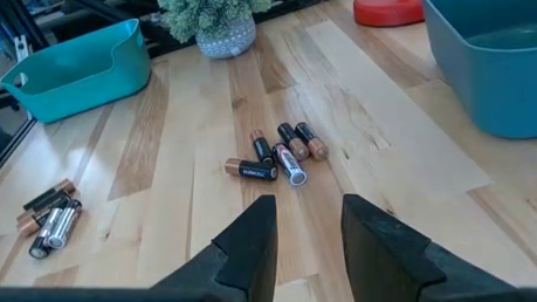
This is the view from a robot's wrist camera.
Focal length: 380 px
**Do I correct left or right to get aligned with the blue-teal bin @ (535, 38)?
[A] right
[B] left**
A

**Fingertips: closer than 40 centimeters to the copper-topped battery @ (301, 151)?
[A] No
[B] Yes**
B

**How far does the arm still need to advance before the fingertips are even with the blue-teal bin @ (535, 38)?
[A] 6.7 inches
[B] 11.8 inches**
B

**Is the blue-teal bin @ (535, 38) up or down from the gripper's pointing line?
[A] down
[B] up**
B

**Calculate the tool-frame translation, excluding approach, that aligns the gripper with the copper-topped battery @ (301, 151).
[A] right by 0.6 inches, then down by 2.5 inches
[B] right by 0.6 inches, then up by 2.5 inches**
A

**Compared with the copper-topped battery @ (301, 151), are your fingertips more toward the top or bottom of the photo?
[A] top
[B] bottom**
B

